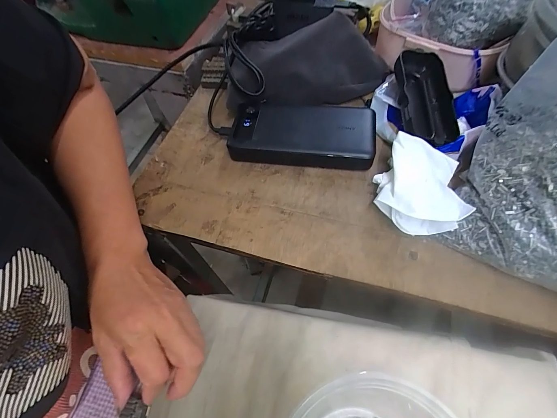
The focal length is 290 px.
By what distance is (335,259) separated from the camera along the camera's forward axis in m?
0.261

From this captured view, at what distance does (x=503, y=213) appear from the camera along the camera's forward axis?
22.4 cm

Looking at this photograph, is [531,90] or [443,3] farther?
[443,3]

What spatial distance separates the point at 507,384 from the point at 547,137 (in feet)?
0.641

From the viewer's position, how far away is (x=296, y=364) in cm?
24.6

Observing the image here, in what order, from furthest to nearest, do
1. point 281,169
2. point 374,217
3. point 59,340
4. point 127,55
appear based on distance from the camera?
1. point 127,55
2. point 281,169
3. point 374,217
4. point 59,340

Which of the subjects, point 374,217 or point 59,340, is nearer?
point 59,340

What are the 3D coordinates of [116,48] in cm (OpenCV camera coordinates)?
(-29.5, -29.1, 52.6)

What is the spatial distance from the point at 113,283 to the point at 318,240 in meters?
0.176

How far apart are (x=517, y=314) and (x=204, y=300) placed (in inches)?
10.50

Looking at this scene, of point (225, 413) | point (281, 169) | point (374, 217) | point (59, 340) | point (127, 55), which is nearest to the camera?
point (59, 340)

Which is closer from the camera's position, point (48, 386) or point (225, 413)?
point (48, 386)

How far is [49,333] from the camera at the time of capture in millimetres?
192

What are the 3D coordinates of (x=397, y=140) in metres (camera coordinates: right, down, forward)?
(0.109, -0.063, 0.265)

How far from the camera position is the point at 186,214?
0.295 meters

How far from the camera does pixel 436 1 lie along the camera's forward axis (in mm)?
311

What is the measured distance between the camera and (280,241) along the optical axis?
27.3 cm

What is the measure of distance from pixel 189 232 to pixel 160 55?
0.376 m

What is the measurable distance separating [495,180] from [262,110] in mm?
236

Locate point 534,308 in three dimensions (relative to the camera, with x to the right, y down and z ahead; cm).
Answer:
(20.3, 7.9, 22.9)

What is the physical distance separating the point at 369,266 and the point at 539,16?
26.0 cm

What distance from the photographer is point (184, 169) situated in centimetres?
32.4

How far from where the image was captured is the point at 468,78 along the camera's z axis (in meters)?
0.323
